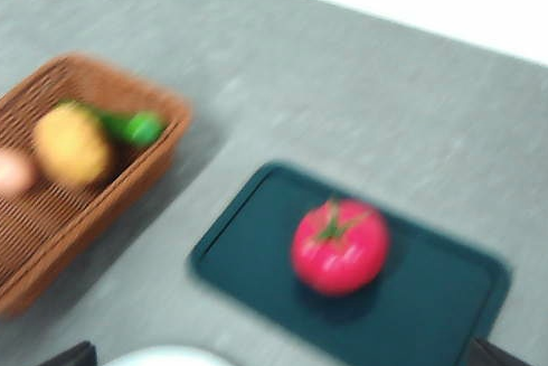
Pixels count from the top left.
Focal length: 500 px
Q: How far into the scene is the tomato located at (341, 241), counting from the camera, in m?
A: 0.409
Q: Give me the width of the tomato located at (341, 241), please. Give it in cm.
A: 8.0
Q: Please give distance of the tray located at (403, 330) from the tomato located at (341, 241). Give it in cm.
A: 9.8
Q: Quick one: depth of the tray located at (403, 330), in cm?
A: 43.2
